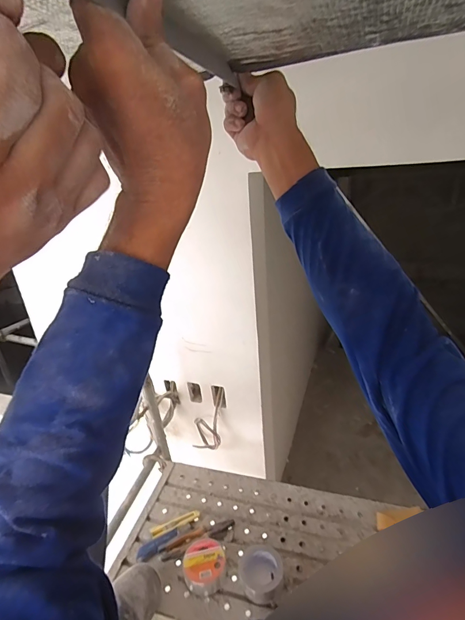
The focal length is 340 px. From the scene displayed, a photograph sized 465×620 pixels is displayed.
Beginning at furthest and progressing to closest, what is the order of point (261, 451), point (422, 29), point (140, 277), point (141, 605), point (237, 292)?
point (261, 451)
point (237, 292)
point (141, 605)
point (422, 29)
point (140, 277)

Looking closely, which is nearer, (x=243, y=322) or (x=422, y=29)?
(x=422, y=29)

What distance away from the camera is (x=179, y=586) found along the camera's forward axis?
825 millimetres

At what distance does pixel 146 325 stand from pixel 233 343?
943 millimetres

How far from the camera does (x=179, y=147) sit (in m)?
0.219

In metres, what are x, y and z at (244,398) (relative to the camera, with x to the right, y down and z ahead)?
(0.047, 0.333, 1.270)

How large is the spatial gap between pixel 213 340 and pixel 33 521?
1.000m

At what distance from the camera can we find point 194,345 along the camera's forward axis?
1252 mm

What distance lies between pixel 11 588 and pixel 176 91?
296 millimetres

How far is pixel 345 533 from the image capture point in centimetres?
89.8

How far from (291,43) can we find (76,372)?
36.7 cm

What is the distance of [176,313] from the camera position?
1223mm

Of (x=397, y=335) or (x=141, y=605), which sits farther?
(x=141, y=605)

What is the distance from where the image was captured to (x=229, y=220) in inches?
39.40

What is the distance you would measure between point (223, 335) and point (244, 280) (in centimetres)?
22.0

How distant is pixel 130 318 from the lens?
23.0cm

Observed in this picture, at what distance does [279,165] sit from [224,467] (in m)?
1.303

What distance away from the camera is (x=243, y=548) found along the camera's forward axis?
89.6 cm

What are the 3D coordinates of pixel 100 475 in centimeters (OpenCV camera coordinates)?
(-9.4, 11.8, 24.5)

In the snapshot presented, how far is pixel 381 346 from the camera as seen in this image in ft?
1.084

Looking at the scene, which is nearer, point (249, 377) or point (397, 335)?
point (397, 335)

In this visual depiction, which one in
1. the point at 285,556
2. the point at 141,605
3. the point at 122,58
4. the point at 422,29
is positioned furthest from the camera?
the point at 285,556

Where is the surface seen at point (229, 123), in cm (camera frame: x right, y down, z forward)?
(-0.3, -24.2, 44.7)
